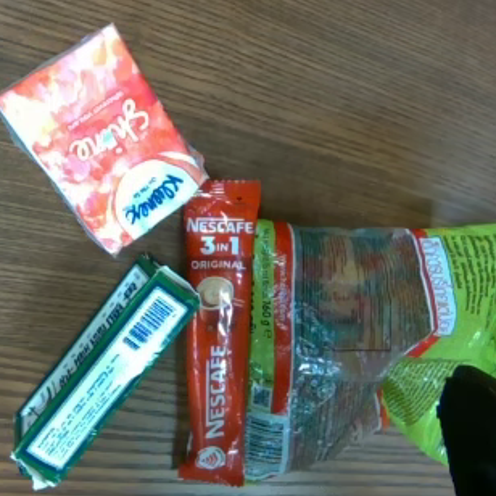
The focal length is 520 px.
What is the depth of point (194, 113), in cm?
23.5
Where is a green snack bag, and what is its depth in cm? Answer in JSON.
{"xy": [485, 260], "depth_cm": 25.9}
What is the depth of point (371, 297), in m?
0.244
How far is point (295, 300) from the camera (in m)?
0.243
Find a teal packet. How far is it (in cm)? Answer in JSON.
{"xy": [99, 355], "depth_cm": 20.6}
